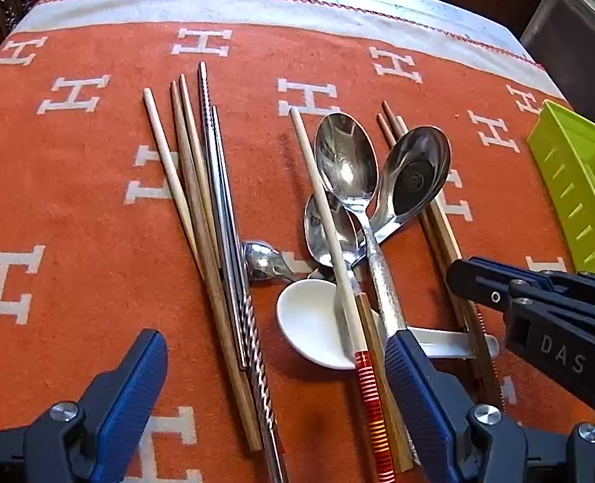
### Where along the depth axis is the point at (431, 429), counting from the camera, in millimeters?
79 mm

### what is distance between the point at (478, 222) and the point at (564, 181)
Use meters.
0.107 m

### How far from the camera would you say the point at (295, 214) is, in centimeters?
21.3 cm

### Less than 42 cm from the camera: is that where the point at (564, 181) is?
Yep

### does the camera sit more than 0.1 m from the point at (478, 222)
Yep

